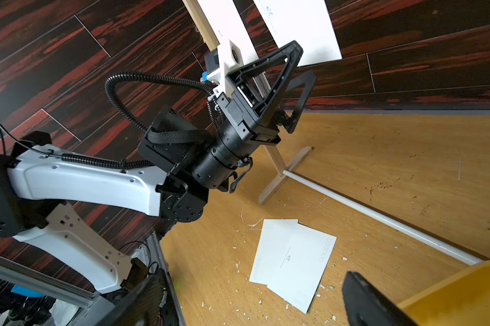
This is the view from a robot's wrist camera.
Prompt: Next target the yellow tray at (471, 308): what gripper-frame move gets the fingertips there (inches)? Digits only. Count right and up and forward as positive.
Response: 11, -6, 3

